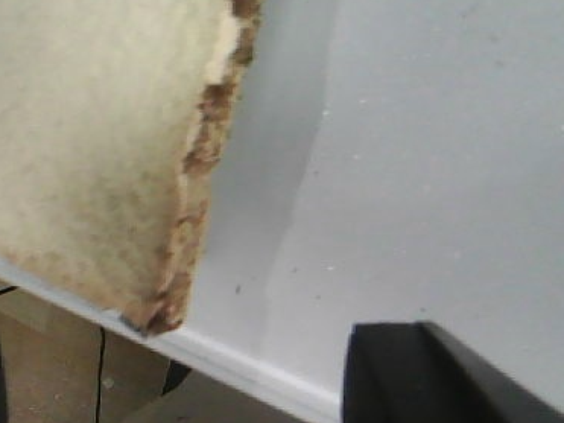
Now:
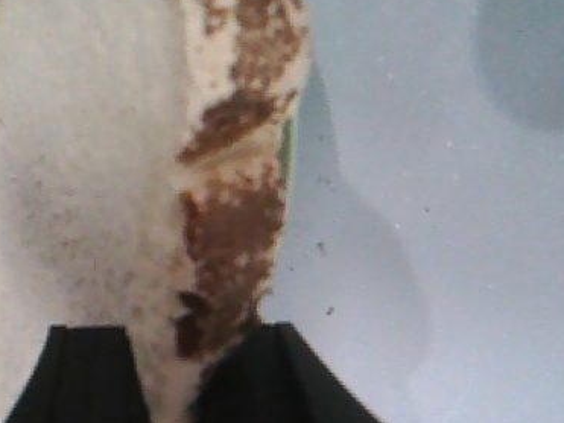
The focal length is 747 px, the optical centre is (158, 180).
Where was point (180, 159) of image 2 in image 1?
moved
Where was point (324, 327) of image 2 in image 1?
hidden
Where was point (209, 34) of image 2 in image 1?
out of view
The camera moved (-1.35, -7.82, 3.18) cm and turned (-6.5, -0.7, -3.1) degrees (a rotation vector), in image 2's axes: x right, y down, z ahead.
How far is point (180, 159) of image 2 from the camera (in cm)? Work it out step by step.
Match in image 1: it moved, so can't triangulate
Depth by eye ≈ 9.4 cm
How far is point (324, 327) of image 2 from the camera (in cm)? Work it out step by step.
Match in image 1: hidden, so can't triangulate
Depth by eye ≈ 18.2 cm
